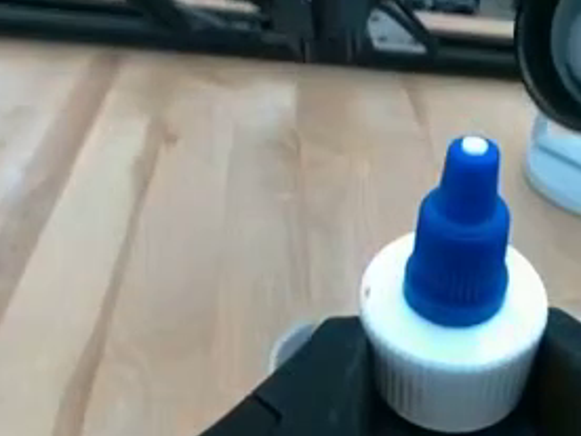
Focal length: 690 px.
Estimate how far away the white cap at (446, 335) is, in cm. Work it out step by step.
True span ~ 2.3 cm
Opposite edges: (362, 323), (534, 349)
Span in pixels = sqrt((534 - 362)**2 + (349 - 323)**2) = 174 px
Distance = focal length * true span / span in pixels = 690 * 2.3 / 174 = 9.1 cm
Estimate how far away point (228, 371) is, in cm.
29.9
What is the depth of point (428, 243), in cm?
8.8
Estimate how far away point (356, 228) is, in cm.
40.4
